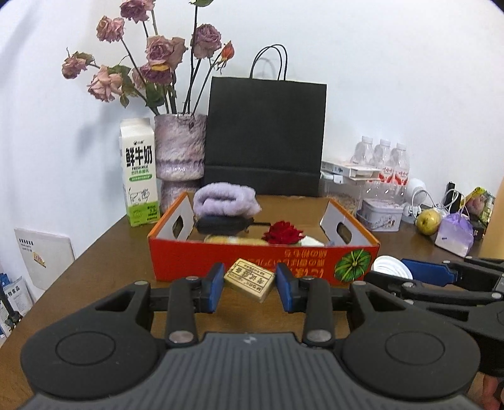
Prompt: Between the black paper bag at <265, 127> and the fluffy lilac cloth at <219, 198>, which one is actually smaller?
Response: the fluffy lilac cloth

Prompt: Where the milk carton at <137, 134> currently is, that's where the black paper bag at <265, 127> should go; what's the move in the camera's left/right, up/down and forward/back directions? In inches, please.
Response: left: 10.3 inches, down: 0.7 inches, back: 1.8 inches

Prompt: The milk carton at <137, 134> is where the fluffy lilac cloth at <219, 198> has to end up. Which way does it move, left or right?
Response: left

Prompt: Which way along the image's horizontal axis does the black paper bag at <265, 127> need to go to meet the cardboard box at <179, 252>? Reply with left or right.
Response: left

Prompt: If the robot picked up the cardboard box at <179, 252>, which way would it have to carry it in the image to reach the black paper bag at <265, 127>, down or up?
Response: up

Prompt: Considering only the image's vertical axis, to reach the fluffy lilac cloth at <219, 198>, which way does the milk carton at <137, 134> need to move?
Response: down

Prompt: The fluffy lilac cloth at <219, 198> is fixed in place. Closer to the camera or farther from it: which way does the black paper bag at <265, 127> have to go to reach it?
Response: closer

